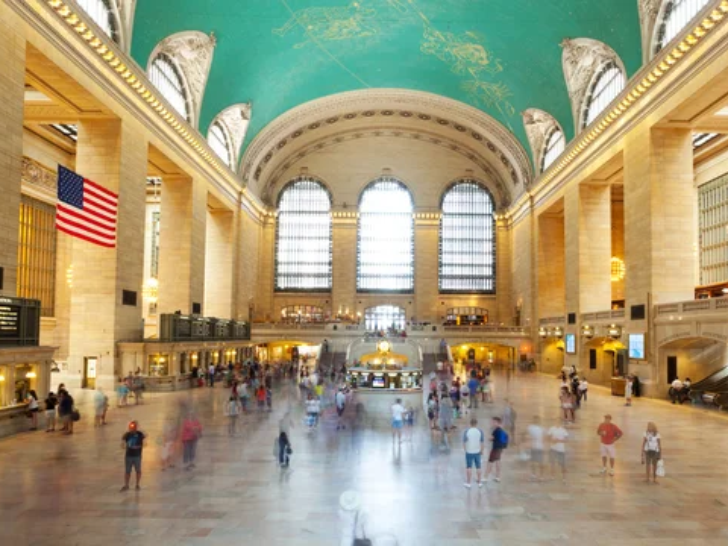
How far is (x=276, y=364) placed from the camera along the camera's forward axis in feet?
119

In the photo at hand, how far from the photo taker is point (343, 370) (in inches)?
1115

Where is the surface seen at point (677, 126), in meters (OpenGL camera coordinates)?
(11.61, 5.42, -23.63)

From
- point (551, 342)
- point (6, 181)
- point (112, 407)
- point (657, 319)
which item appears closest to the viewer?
point (6, 181)

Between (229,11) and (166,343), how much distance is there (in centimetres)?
1422

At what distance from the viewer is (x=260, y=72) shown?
3374 cm

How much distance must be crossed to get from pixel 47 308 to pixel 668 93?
2989 cm

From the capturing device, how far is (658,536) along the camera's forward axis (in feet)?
23.7

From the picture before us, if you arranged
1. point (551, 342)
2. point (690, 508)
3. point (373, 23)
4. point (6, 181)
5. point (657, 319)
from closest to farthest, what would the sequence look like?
1. point (690, 508)
2. point (6, 181)
3. point (657, 319)
4. point (373, 23)
5. point (551, 342)

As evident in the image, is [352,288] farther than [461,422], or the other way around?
[352,288]

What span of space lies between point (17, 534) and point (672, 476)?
30.5ft

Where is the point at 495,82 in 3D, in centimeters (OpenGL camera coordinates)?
(737, 1069, -3617)

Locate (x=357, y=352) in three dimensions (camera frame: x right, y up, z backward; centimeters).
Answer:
(-29, -348, -2836)

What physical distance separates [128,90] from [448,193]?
30.7 meters

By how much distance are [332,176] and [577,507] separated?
43.4 meters

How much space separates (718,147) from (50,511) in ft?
108

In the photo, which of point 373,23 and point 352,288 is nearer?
point 373,23

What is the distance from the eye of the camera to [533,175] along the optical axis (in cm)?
4158

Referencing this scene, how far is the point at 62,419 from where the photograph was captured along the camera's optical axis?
14.4m

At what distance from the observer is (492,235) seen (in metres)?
50.8

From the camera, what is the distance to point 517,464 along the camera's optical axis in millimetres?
11108

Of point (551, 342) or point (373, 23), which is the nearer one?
point (373, 23)

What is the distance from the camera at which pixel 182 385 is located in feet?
85.3
